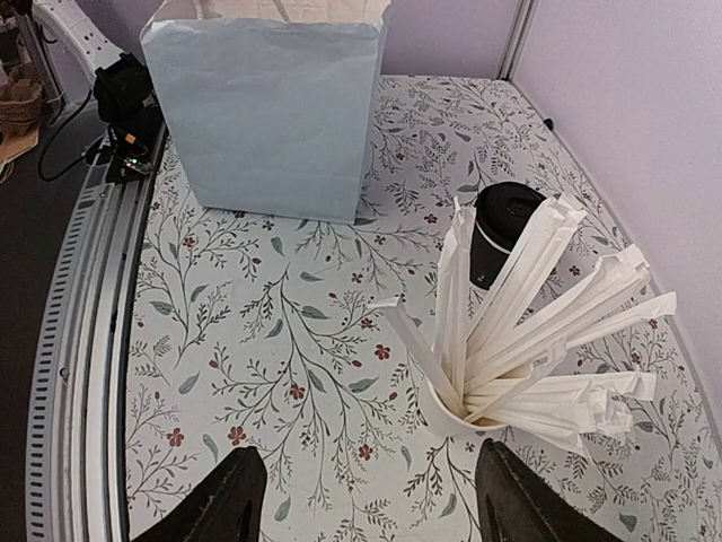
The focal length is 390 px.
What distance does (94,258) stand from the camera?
42.0 centimetres

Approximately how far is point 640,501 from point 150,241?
67.3cm

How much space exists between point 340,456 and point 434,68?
79.4 cm

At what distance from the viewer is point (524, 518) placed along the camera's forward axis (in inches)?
2.38

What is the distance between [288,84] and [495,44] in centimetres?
66.5

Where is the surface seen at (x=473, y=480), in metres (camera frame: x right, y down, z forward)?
(0.106, 0.203, 0.320)

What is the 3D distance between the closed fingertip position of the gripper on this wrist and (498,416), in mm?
180

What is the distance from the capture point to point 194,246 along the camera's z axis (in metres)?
0.445

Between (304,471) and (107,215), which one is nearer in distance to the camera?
(304,471)

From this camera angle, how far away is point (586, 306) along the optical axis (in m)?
0.219

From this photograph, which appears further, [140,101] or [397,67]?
[397,67]

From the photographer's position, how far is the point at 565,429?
0.158 metres

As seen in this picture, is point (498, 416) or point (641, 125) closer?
point (498, 416)

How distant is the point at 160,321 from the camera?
38.6 cm

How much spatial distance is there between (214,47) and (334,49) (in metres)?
0.106

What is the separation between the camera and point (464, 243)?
0.649 ft

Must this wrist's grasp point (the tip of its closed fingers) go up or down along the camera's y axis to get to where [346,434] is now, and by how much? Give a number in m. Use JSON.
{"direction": "down", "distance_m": 0.104}

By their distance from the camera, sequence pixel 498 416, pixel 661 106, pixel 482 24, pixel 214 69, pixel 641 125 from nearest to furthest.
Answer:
pixel 498 416 → pixel 214 69 → pixel 661 106 → pixel 641 125 → pixel 482 24

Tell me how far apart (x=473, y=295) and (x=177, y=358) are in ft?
1.105

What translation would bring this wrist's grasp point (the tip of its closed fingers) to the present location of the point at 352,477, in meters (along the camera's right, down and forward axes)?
(-0.011, 0.138, 0.224)

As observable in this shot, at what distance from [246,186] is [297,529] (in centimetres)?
36.8

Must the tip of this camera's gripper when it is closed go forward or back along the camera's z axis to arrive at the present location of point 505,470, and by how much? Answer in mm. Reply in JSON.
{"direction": "back", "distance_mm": 19}

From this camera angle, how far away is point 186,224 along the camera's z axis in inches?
18.24

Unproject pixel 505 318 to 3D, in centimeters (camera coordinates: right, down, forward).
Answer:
(10.4, 3.7, 26.5)

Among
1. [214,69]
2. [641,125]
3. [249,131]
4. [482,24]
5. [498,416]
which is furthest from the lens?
[482,24]

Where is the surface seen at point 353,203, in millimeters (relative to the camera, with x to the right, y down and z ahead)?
(-11, -76, 449)

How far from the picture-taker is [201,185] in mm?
436
